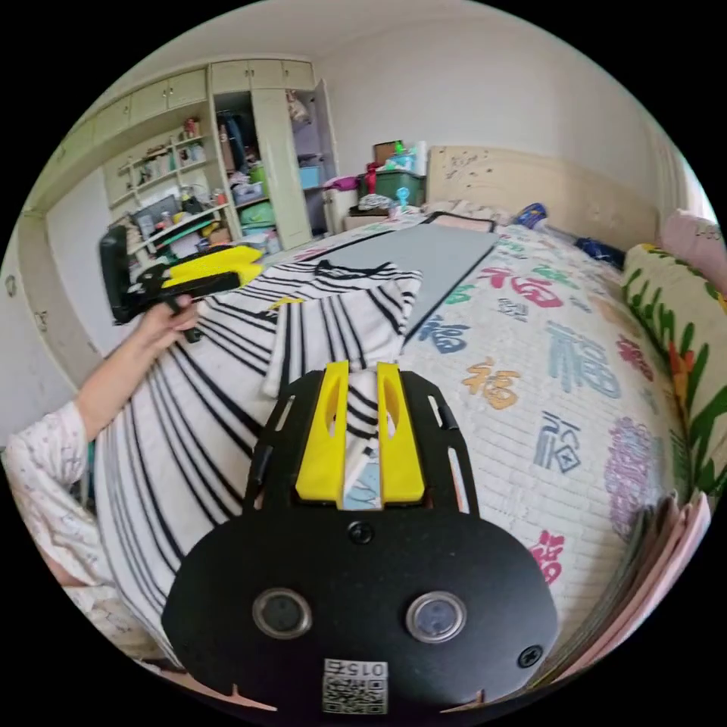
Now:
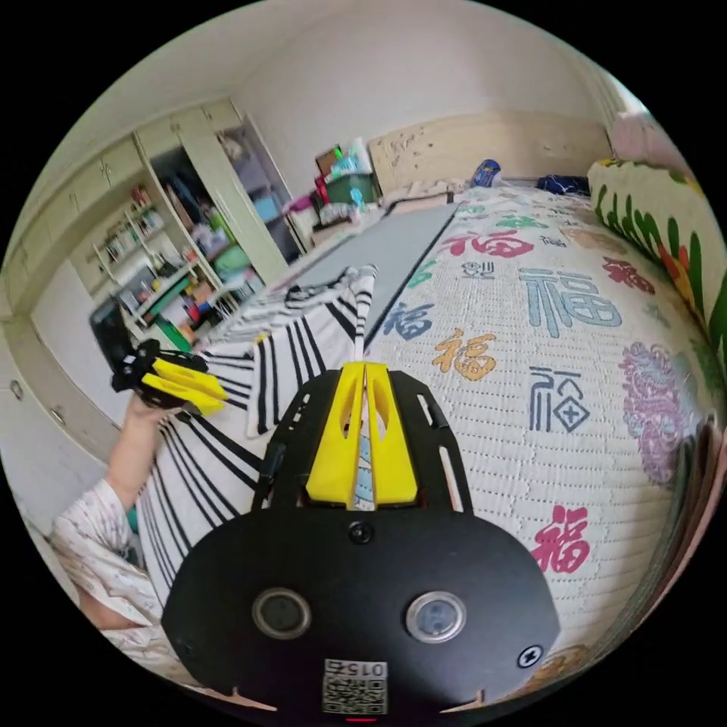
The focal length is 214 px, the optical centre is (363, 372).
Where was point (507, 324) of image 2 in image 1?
[531, 368]
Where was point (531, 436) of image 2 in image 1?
[534, 469]
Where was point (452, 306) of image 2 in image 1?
[486, 335]
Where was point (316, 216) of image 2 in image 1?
[356, 201]
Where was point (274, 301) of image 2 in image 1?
[302, 270]
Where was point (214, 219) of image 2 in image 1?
[255, 172]
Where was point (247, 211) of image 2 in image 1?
[290, 174]
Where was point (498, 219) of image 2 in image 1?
[535, 266]
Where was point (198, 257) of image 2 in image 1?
[227, 202]
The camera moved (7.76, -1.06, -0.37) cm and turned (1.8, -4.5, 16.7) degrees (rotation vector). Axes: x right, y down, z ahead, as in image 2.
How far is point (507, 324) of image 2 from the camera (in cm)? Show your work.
Match in image 1: (531, 368)
Lens distortion: too large to triangulate
Estimated depth ≈ 29.5 cm
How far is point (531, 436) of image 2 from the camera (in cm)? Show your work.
Match in image 1: (534, 469)
Lens distortion: too large to triangulate
Estimated depth ≈ 18.6 cm
